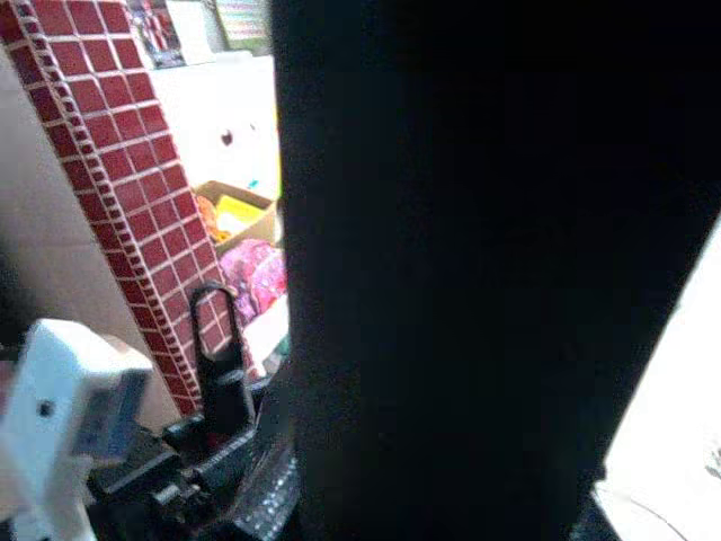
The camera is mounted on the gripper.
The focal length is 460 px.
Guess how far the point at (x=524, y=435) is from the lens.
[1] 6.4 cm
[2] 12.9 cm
[1]
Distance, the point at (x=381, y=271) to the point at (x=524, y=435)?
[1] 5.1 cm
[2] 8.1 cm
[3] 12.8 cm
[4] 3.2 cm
[4]
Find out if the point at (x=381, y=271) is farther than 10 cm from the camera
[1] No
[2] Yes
[1]
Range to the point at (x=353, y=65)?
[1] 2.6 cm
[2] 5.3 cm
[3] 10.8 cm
[2]
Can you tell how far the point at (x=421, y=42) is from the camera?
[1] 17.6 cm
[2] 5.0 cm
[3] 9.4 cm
[2]
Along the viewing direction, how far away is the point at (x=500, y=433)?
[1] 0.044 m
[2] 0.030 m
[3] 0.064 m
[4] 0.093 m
[3]
